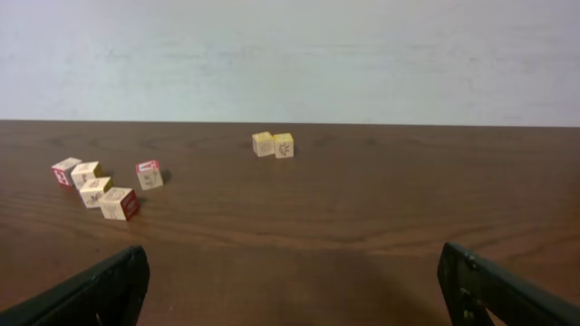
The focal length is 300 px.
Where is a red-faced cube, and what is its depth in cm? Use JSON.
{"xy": [63, 167], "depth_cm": 43.3}
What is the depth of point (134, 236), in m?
0.34
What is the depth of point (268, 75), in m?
0.58
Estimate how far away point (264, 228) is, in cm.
35.1
